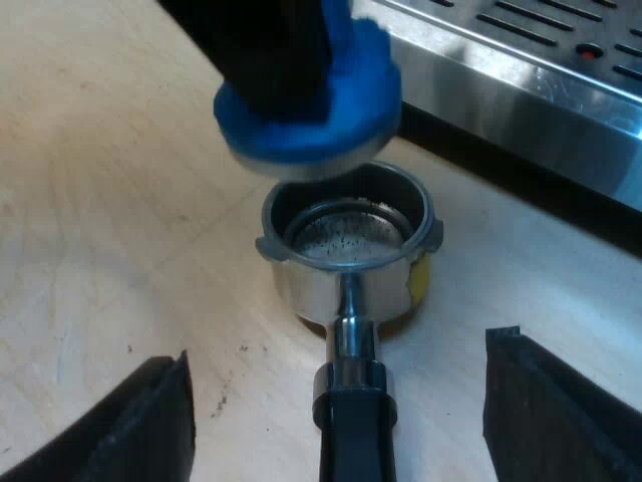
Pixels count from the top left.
Between the tamper at x=321, y=126 and the holder at x=346, y=247, the greater distance from the camera belongs to the holder.
Measured from the camera, the closer of the espresso machine at x=522, y=90 and point x=273, y=67 is point x=273, y=67.
The depth of point x=199, y=272 is 246 mm.
Between point x=306, y=288 and the tamper at x=321, y=126, the distance is 70 mm.
From where the picture was taken, point x=349, y=409 is about 180 mm away.
Point x=78, y=344 is at a depth of 224 mm.
